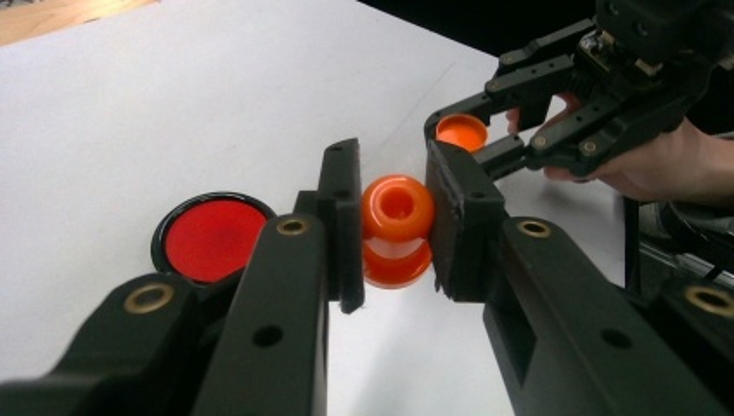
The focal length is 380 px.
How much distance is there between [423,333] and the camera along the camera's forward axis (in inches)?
8.06

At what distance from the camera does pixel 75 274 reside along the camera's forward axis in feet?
0.620

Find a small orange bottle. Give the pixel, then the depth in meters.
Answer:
[397, 231], 0.097 meters

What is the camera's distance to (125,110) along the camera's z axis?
10.82 inches

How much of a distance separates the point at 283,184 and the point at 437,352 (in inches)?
5.67

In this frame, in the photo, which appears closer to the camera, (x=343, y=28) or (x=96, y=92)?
(x=96, y=92)

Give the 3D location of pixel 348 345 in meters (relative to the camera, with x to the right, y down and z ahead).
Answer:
(-0.009, 0.070, 0.193)

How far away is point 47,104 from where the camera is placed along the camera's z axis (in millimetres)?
263

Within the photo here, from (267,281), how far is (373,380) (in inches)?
5.65

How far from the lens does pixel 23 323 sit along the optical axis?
6.69 inches

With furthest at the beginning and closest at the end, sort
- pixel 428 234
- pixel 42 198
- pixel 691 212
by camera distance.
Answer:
pixel 691 212 → pixel 42 198 → pixel 428 234

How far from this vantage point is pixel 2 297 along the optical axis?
0.576ft

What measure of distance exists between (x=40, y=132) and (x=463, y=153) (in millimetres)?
282

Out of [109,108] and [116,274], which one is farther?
[109,108]

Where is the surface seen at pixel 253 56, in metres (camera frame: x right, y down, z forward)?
(-0.108, -0.144, 0.355)

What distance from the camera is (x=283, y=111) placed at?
1.016 ft

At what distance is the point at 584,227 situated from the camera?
288 mm
